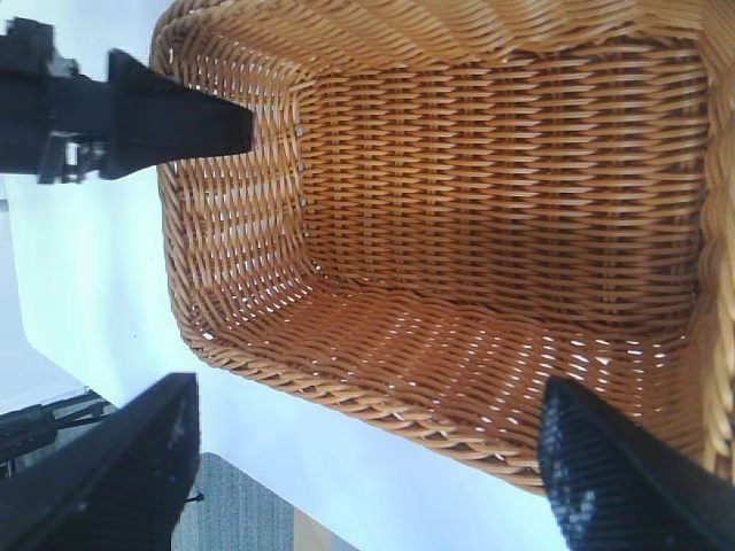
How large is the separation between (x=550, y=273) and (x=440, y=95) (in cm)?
10.2

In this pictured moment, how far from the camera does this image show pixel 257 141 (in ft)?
1.12

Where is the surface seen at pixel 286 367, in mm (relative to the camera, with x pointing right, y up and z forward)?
(-41, -51, 285)

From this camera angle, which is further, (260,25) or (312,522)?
(312,522)

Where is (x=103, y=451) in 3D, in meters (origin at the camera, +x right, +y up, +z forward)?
(-0.039, -0.027, 0.086)

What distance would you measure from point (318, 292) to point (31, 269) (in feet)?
1.66

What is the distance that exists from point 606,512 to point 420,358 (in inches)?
7.11

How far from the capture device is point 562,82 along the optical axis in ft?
0.83

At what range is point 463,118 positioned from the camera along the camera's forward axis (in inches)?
11.20

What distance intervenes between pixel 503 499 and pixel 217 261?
0.21 meters

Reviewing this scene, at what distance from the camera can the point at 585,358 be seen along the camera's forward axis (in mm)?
252

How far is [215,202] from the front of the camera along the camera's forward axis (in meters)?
0.33

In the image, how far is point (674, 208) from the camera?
234mm

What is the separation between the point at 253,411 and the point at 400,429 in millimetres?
241

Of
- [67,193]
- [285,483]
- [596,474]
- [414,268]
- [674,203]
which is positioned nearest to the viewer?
[596,474]

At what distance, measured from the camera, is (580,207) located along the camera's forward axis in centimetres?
25.7

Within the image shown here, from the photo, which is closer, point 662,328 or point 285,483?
point 662,328

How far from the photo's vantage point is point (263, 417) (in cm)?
44.5

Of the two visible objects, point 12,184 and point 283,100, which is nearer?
point 283,100

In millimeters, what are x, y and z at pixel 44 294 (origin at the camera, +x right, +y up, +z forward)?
(-380, -37, 692)

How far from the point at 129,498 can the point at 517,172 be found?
223 mm

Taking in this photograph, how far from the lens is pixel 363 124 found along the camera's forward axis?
1.061 feet

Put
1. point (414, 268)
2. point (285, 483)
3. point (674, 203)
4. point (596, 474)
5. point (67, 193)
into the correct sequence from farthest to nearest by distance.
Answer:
point (67, 193)
point (285, 483)
point (414, 268)
point (674, 203)
point (596, 474)
